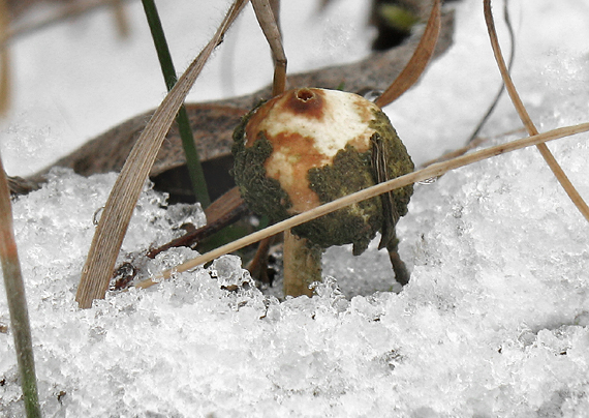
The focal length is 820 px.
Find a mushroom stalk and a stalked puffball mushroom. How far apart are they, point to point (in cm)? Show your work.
Mushroom stalk: pixel (301, 265), depth ≈ 4.9 cm
Stalked puffball mushroom: pixel (321, 171), depth ≈ 4.2 cm
Difference across the image ≈ 0.5 cm
Depth difference = 4.9 - 4.2 = 0.7 cm
Distance = √(difference across the image² + depth difference²) = √(0.5² + 0.7²) = 0.9 cm
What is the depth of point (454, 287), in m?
0.045
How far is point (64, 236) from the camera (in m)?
0.050
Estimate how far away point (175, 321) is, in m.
0.042
